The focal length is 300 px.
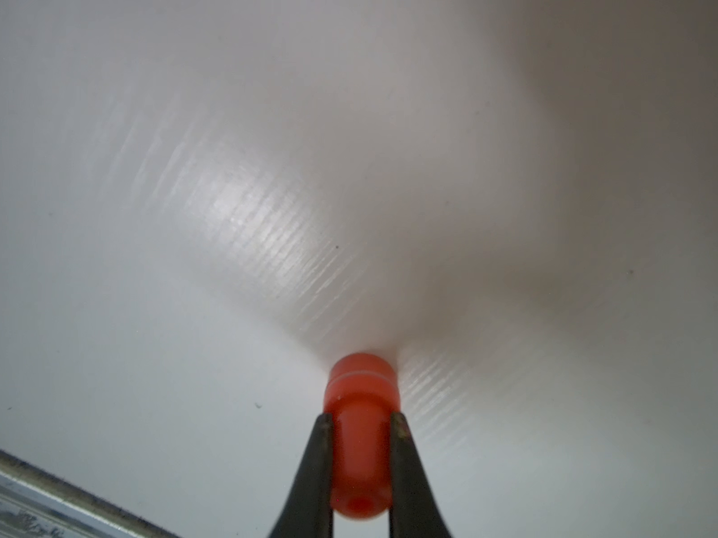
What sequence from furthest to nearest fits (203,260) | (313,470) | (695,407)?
(695,407), (203,260), (313,470)

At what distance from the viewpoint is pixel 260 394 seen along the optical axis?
0.378ft

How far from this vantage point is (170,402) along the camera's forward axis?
0.384 ft

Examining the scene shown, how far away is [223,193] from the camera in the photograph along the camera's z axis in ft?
0.282

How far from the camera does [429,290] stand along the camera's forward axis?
3.84 inches

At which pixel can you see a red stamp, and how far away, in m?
(361,438), 0.079 m

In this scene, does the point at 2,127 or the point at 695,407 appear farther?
the point at 695,407

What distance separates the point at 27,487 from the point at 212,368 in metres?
0.117

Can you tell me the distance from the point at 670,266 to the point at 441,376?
0.078m

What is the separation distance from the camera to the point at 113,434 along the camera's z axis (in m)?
0.125

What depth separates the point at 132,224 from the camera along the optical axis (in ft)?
0.294

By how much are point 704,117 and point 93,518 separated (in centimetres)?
27.4

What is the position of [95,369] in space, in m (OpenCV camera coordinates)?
(-0.096, 0.034, 0.111)

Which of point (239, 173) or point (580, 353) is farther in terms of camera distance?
point (580, 353)

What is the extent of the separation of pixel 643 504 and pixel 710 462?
0.032 m

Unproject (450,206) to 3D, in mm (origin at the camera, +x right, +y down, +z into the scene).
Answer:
(26, -17, 87)

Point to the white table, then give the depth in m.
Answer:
(157, 187), 0.085 m

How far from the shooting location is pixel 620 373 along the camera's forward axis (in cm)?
10.9

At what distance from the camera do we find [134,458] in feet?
0.429
